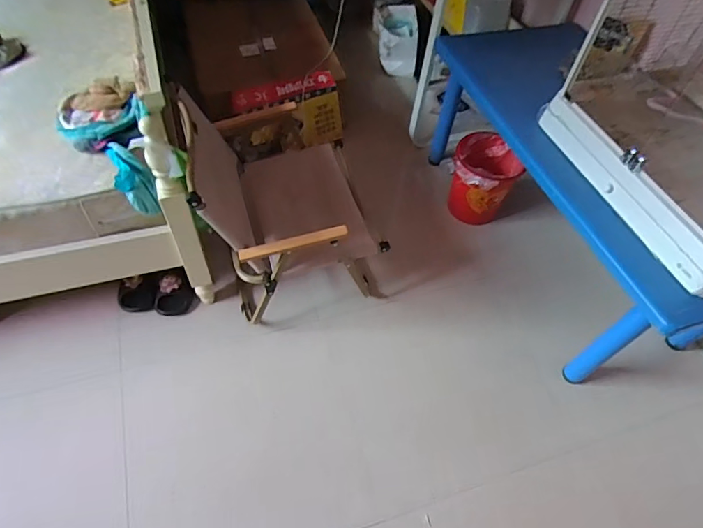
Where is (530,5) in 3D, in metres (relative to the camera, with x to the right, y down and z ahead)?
(0.701, -1.009, 1.817)

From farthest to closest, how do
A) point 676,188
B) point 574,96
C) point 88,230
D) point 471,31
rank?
point 471,31, point 676,188, point 574,96, point 88,230

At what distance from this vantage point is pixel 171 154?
960 mm

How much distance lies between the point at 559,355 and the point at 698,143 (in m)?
0.72

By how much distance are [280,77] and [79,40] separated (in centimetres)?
74.4

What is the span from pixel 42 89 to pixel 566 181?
138.1cm

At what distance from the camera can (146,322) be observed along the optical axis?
1.42 m

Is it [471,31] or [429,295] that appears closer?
[429,295]

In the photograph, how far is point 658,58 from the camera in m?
1.22

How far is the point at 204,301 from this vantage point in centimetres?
145.8

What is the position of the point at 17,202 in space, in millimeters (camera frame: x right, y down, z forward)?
(-708, -131, 982)

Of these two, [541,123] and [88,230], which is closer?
[88,230]

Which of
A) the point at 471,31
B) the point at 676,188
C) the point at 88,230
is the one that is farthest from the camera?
the point at 471,31

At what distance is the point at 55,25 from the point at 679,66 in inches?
68.93

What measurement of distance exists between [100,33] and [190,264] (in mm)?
704

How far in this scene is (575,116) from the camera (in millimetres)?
1220

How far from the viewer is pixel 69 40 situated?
1.28 m

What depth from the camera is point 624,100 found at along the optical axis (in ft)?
4.26

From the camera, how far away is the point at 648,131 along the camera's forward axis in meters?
1.33

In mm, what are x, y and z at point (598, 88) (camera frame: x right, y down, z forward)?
(655, -465, 1229)

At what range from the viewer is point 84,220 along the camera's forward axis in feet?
3.48

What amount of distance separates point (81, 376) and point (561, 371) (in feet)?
4.72

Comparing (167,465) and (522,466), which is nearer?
(167,465)
